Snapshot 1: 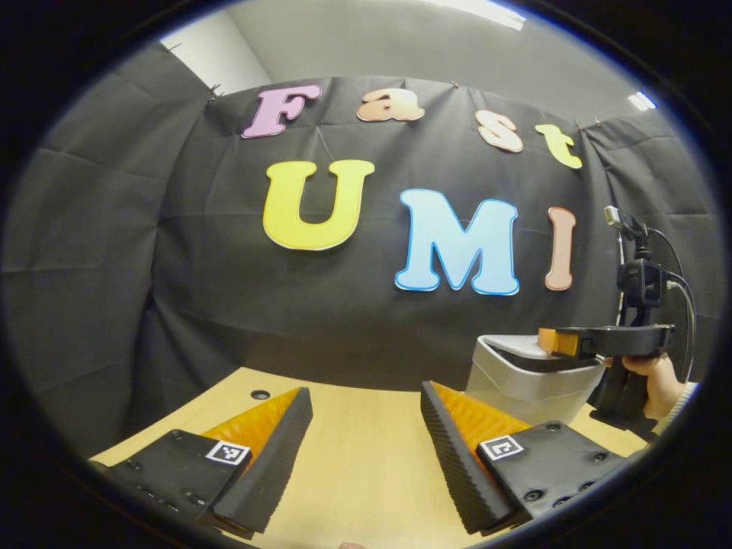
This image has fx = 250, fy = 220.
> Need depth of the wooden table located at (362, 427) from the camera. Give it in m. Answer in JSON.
{"estimate_m": 0.513}
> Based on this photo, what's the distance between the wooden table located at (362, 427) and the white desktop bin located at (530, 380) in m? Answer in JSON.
{"estimate_m": 0.445}
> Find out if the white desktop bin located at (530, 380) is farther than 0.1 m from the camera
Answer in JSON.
{"estimate": true}
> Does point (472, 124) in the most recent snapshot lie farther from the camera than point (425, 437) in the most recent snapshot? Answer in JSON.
{"estimate": true}
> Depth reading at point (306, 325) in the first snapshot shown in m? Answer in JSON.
{"estimate_m": 0.735}
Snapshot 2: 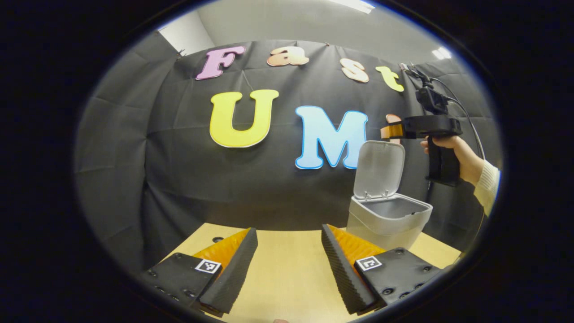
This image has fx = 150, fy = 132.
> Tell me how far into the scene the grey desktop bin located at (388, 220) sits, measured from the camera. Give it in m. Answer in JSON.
{"estimate_m": 0.243}
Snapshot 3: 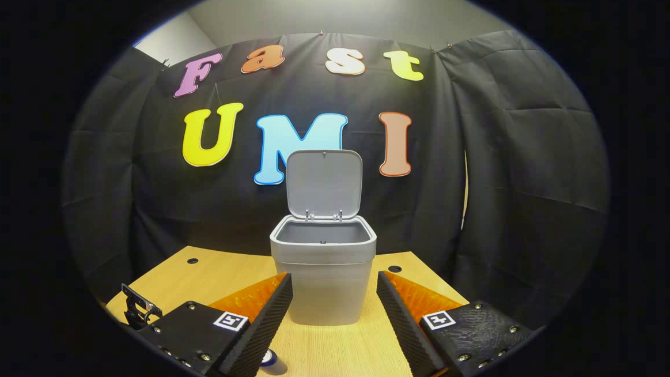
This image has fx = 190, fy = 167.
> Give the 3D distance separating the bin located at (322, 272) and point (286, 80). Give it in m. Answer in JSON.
{"estimate_m": 0.801}
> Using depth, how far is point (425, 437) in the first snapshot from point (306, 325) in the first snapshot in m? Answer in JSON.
{"estimate_m": 0.513}
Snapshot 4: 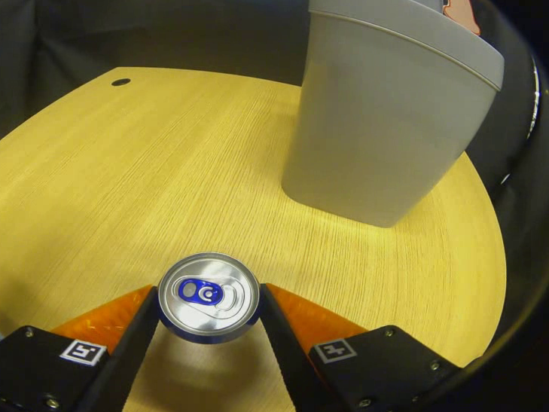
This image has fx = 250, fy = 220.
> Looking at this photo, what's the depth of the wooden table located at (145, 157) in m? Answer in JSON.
{"estimate_m": 0.282}
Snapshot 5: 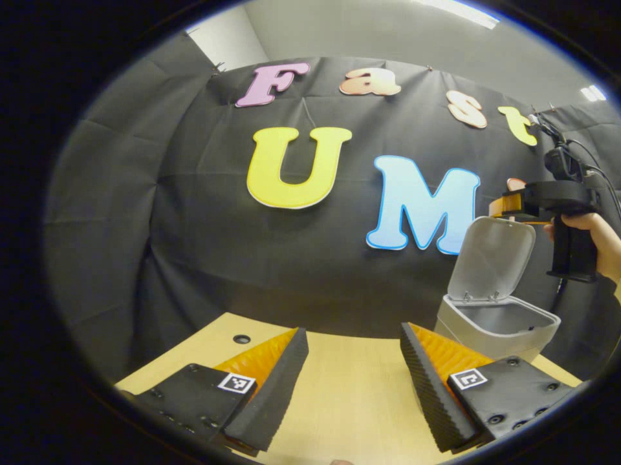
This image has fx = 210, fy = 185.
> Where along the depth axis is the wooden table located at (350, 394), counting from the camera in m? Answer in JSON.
{"estimate_m": 0.359}
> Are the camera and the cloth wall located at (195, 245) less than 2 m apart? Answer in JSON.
{"estimate": true}
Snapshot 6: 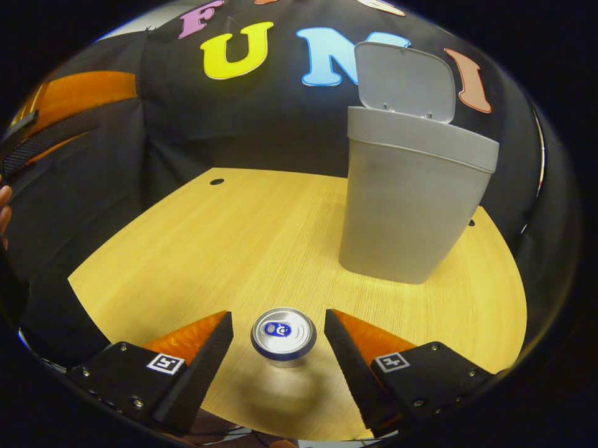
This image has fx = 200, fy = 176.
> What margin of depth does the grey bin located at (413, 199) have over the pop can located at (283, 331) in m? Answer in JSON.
{"estimate_m": 0.078}
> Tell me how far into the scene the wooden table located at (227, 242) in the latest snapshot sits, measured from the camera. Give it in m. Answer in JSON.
{"estimate_m": 0.366}
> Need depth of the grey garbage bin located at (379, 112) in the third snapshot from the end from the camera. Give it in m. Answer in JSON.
{"estimate_m": 0.184}
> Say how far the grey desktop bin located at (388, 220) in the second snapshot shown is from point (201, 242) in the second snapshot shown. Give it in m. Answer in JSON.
{"estimate_m": 0.728}
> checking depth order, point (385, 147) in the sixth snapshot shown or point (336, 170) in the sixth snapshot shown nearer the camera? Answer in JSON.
{"estimate": "point (385, 147) in the sixth snapshot shown"}
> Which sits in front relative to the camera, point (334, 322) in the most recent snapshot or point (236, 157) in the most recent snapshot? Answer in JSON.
{"estimate": "point (334, 322) in the most recent snapshot"}
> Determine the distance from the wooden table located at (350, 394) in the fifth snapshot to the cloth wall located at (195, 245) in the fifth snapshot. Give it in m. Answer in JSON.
{"estimate_m": 0.759}
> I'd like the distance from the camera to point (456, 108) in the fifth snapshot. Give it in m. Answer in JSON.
{"estimate_m": 0.612}
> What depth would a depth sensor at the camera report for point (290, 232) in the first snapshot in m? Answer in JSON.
{"estimate_m": 0.727}
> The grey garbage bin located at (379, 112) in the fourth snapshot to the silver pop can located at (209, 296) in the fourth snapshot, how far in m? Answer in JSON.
{"estimate_m": 0.207}
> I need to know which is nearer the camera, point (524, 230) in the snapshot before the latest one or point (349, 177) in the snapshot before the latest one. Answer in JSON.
{"estimate": "point (524, 230) in the snapshot before the latest one"}
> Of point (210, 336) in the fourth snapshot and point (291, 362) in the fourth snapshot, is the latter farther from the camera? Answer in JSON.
{"estimate": false}
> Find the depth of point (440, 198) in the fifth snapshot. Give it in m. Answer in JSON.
{"estimate_m": 0.611}
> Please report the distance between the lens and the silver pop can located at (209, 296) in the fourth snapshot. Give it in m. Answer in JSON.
{"estimate_m": 0.123}
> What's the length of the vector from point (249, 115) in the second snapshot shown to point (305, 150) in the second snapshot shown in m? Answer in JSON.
{"estimate_m": 0.345}
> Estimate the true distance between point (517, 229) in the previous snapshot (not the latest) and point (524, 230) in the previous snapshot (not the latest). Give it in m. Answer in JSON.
{"estimate_m": 0.035}
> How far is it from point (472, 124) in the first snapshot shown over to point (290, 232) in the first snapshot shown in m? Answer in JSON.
{"estimate_m": 0.895}
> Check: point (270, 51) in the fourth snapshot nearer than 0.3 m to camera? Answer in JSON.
{"estimate": false}
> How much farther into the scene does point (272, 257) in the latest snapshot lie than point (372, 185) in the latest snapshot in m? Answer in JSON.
{"estimate_m": 0.116}
